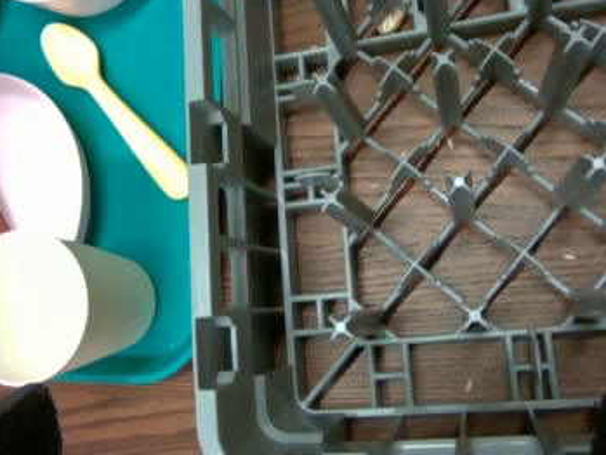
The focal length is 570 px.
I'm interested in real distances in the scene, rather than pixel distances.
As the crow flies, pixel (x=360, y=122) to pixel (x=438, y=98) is 48 mm.
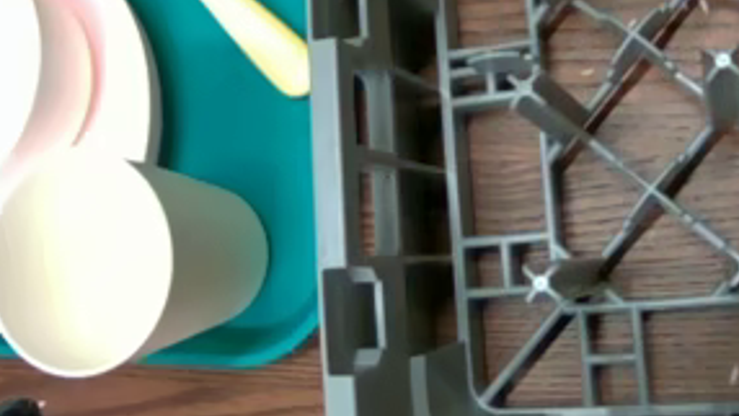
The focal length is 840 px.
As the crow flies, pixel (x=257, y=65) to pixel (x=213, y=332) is 114 mm.
